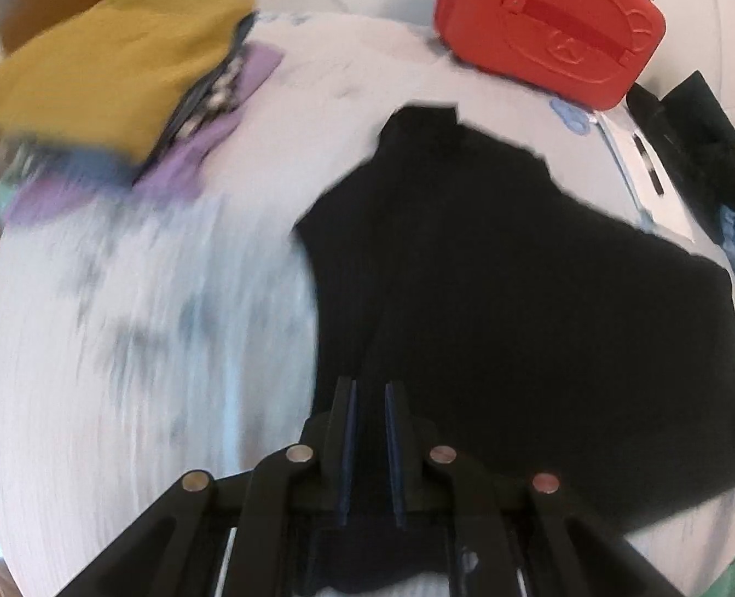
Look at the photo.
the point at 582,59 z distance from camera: 11.0 in.
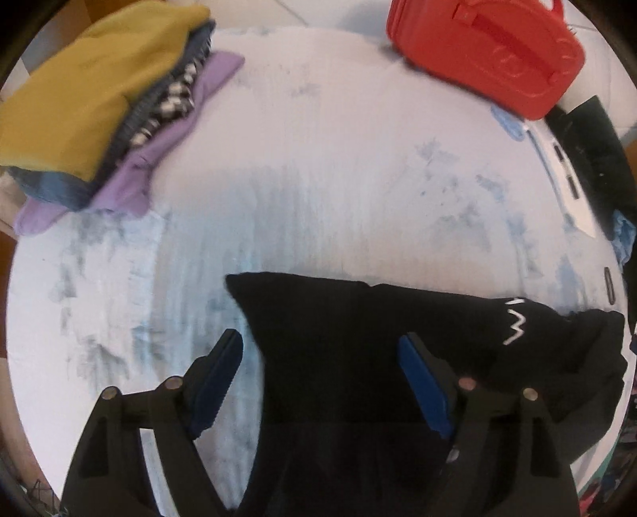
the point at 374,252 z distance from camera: 6.1 in.
